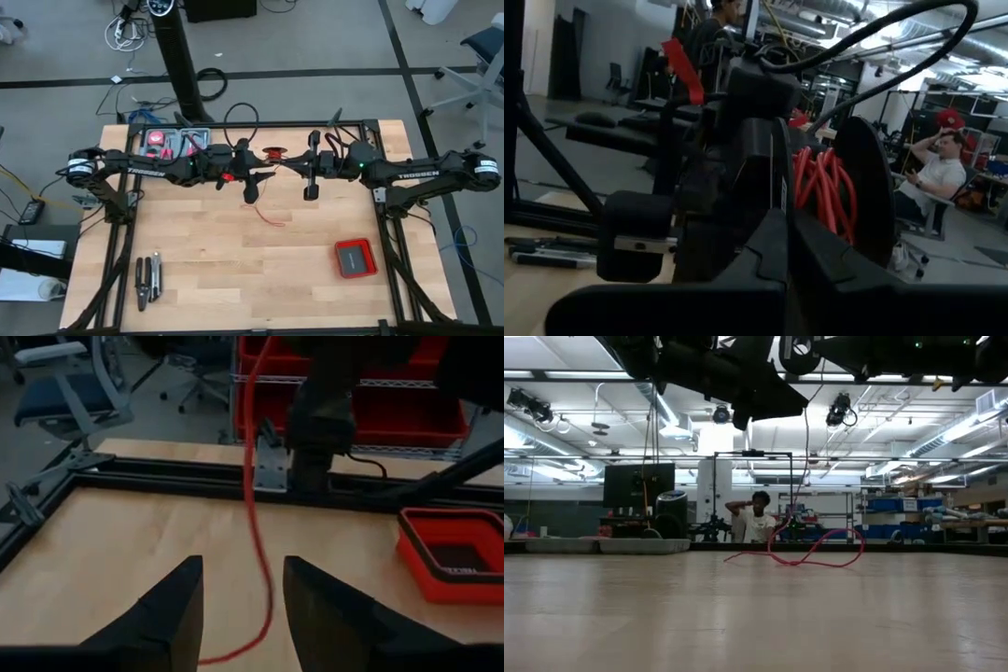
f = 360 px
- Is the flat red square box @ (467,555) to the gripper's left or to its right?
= right
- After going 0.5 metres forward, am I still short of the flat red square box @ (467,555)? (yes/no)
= No.
